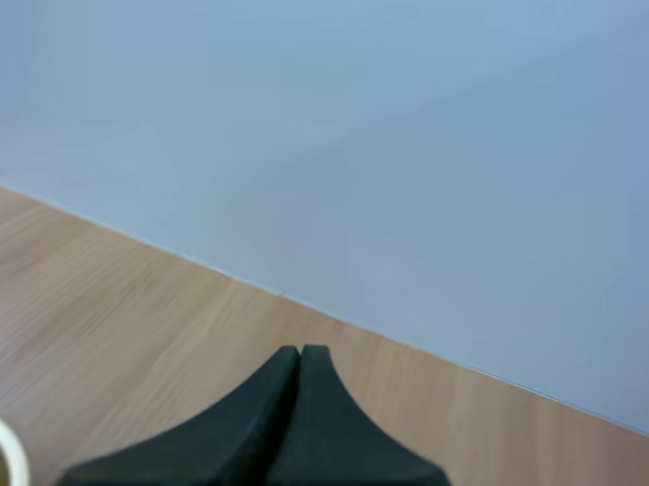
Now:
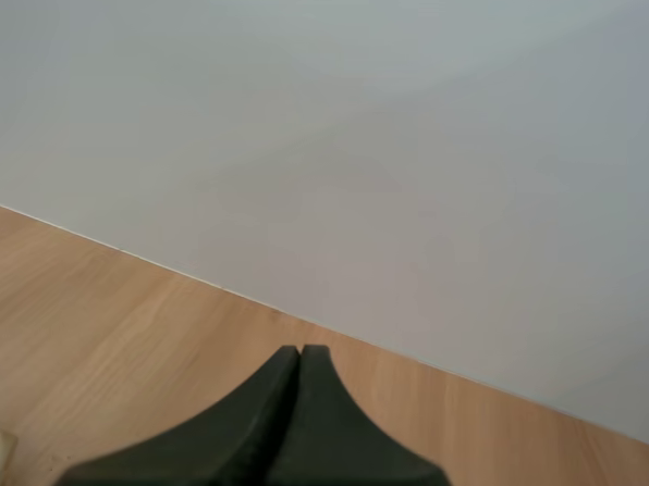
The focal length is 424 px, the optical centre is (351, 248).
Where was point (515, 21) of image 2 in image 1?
out of view
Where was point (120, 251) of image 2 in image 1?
[176, 255]
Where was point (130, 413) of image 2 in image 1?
hidden
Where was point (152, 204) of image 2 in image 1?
[206, 207]
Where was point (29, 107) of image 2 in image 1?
[80, 109]
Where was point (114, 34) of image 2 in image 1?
[156, 22]
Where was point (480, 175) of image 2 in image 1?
[591, 168]
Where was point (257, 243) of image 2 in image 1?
[317, 247]
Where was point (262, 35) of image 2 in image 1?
[319, 9]
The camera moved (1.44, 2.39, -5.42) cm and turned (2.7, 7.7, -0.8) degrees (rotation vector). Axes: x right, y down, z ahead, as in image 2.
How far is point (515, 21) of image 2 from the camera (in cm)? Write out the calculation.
Match in image 1: out of view, so can't triangulate
Estimated depth ~ 29.9 cm
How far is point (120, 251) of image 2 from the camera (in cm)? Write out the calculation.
Match in image 1: (176, 255)
Lens distortion: small
With the camera's turn undone = (176, 255) rotated by (-2.7, -7.7, 0.8) degrees = (104, 273)
Parallax in y = 273 - 251 = 22 px
Pixels from centre = 273 - 248 = 25 px
Depth = (focal length * move down - pixels from centre * move ahead) / parallax = (424 * 2.39 - 25 * (-5.42)) / 22 = (1013.36 - (-135.5)) / 22 = 1148.86 / 22 = 52.2 cm
